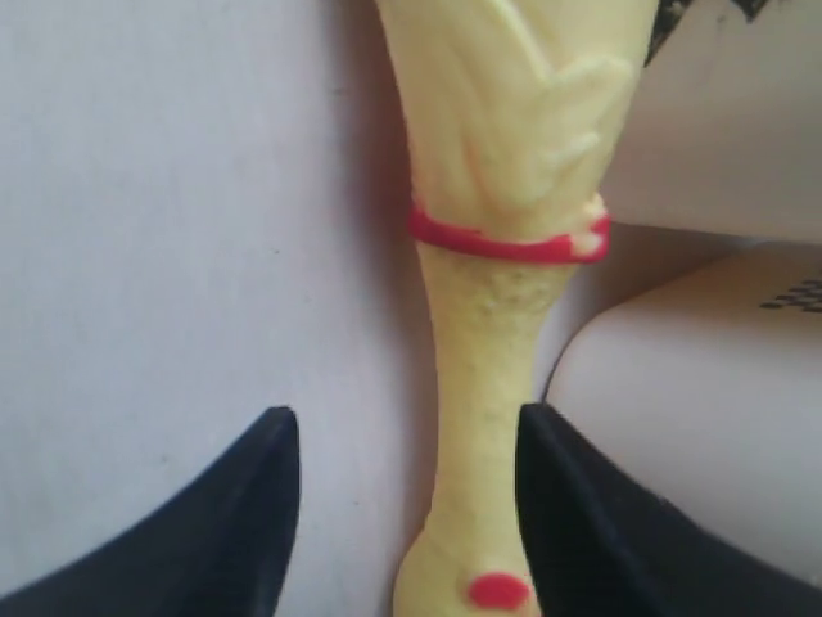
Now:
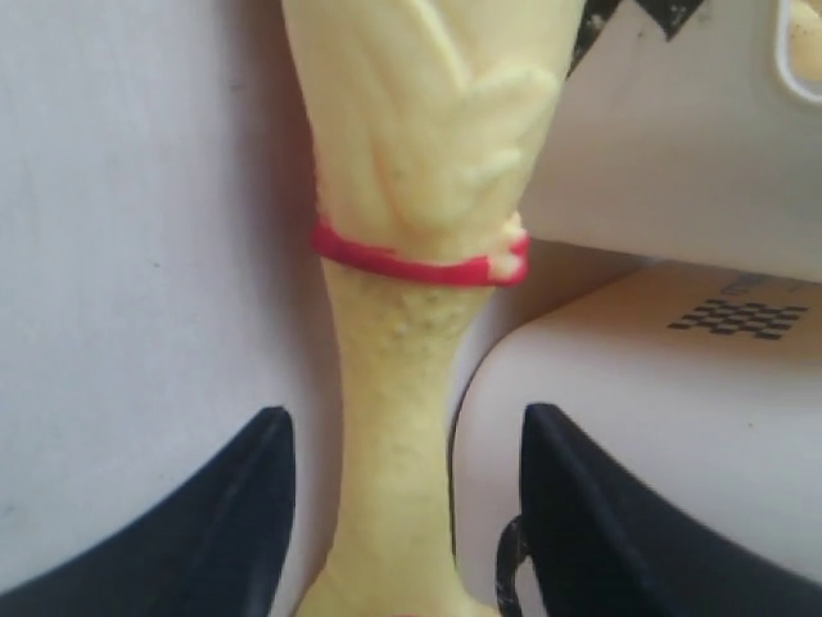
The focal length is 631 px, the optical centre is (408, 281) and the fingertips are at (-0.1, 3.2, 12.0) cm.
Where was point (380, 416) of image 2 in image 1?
[472, 386]
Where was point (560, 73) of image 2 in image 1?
[637, 59]
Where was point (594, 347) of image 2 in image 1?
[679, 327]
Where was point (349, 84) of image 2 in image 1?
[442, 83]
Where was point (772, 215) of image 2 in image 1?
out of view
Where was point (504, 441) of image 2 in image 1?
[588, 417]
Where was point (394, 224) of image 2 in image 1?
[482, 207]
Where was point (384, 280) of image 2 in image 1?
[473, 260]
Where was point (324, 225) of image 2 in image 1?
[418, 211]
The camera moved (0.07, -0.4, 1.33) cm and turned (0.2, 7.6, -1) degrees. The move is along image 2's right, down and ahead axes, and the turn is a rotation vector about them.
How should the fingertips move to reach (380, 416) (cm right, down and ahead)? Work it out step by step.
In image 1: (472, 386)
Lens distortion: small
Without the rotation = (472, 386) rotated by (-0.2, -7.6, 1) degrees = (386, 388)
Disparity in y = 388 - 416 = -28 px
Pixels from centre = 388 - 281 = 107 px
Depth = (focal length × move down - pixels from centre × move ahead) / disparity = (631 × (-0.4) - 107 × 1.33) / (-28) = (-252.4 - 142.31) / (-28) = -394.71 / (-28) = 14.1 cm
Right of the camera = (x - centre x) × depth / focal length = (380 - 408) × 14.1 / 631 = -0.6 cm
Down from the camera = (y - centre y) × depth / focal length = (416 - 281) × 14.1 / 631 = 3.0 cm
From the fingertips = (right, down, depth) - fingertips = (-0.6, 3.0, 14.1) - (-0.1, 3.2, 12.0) = (-0.5, -0.2, 2.1) cm
If I closed now, would that point be between the fingertips? no
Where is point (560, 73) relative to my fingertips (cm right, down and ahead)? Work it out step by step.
In image 1: (637, 59)
Lens distortion: small, but the point shifts too little to triangulate reliably
Estimated depth ≈ 10.9 cm
Right of the camera = (x - centre x) × depth / focal length = (560 - 408) × 10.9 / 631 = 2.6 cm
Down from the camera = (y - centre y) × depth / focal length = (73 - 281) × 10.9 / 631 = -3.6 cm
From the fingertips = (right, down, depth) - fingertips = (2.6, -3.6, 10.9) - (-0.1, 3.2, 12.0) = (2.7, -6.8, -1.1) cm
If I closed now, would that point be between the fingertips? no
